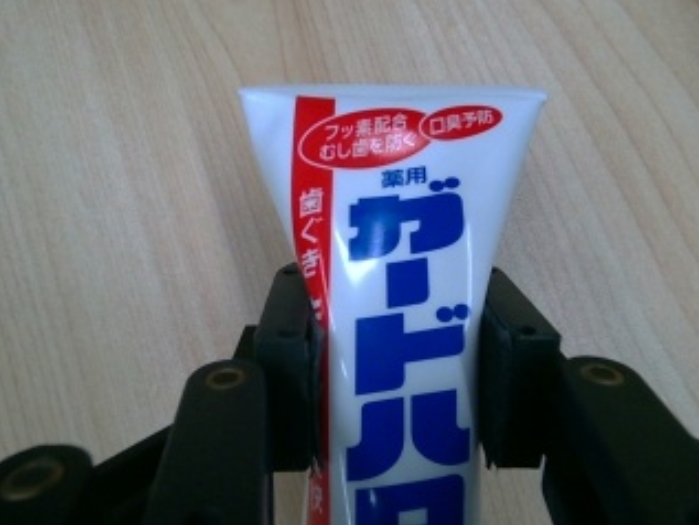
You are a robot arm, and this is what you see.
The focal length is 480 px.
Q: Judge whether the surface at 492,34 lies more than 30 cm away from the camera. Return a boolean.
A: false
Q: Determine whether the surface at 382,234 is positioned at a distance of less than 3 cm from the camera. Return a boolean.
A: false
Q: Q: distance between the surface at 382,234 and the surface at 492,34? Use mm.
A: I'd say 93 mm.
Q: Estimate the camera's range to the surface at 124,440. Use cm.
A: Roughly 12 cm.
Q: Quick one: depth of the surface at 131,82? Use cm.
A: 13 cm, roughly.
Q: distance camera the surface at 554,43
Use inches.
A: About 5 in.
